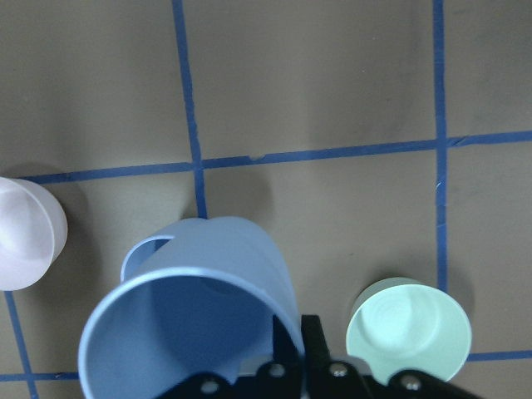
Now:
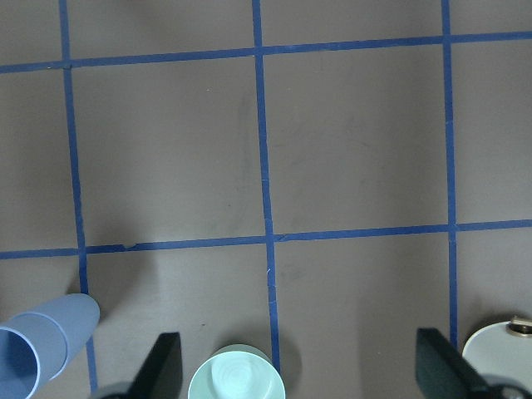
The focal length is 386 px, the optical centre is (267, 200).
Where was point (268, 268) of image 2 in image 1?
[438, 182]
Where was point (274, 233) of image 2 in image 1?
[448, 135]
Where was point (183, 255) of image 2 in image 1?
[325, 168]
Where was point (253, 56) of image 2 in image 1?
out of view
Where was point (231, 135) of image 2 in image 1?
[394, 0]
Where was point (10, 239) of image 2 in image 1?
[109, 154]
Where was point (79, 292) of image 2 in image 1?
[196, 216]
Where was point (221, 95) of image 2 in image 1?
out of view
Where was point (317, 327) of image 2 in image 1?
[497, 258]
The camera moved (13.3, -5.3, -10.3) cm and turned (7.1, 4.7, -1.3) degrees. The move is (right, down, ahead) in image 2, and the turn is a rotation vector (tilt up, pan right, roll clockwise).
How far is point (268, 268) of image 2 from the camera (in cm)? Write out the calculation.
In image 1: (438, 182)
Lens distortion: small
With the camera's turn undone = (438, 182) rotated by (-7.1, -4.7, 1.3) degrees = (402, 233)
Disparity in x = 402 - 268 = 134 px
Pixels from centre = 402 - 267 = 135 px
Depth = (focal length * move right - pixels from centre * move ahead) / disparity = (386 * 13.3 - 135 * (-10.3)) / 134 = (5133.8 - (-1390.5)) / 134 = 6524.3 / 134 = 48.7 cm
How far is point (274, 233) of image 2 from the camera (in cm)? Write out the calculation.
In image 1: (448, 135)
Lens distortion: small
With the camera's turn undone = (448, 135) rotated by (-7.1, -4.7, 1.3) degrees = (410, 188)
Disparity in x = 410 - 274 = 136 px
Pixels from centre = 410 - 267 = 143 px
Depth = (focal length * move right - pixels from centre * move ahead) / disparity = (386 * 13.3 - 143 * (-10.3)) / 136 = (5133.8 - (-1472.9)) / 136 = 6606.7 / 136 = 48.6 cm
